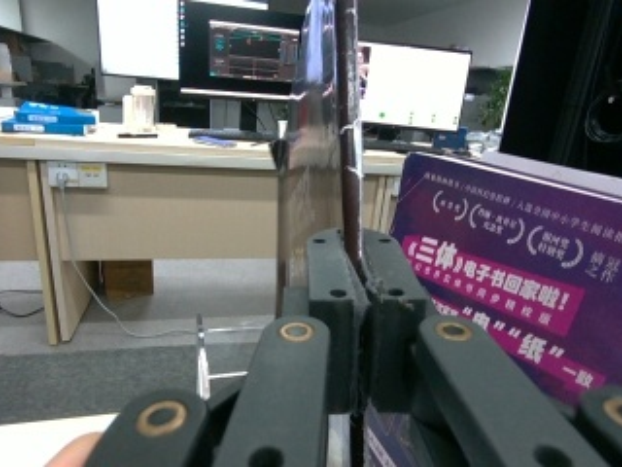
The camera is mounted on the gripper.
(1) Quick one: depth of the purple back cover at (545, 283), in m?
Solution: 0.196 m
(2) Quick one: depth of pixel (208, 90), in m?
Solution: 1.742 m
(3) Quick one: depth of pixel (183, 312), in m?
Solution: 1.798 m
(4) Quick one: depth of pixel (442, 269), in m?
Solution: 0.258 m
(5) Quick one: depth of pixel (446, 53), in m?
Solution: 1.753 m
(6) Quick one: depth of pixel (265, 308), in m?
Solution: 1.910 m
